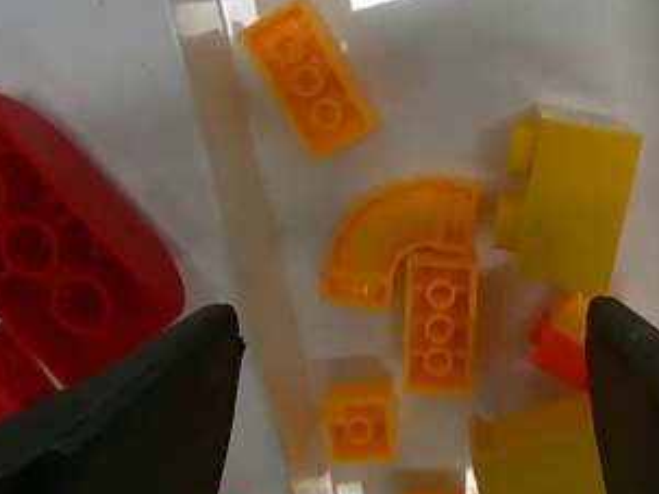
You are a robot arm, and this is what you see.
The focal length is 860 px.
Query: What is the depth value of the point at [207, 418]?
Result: The depth is 5.2 in.
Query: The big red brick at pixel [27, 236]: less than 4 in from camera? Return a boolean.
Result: False
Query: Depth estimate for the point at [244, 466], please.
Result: The point at [244, 466] sits about 8.8 in away.
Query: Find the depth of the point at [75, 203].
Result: It's roughly 7.4 in from the lens.
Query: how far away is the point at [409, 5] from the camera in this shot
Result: Looks like 7.3 in.
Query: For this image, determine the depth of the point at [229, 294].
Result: Roughly 8.3 in.
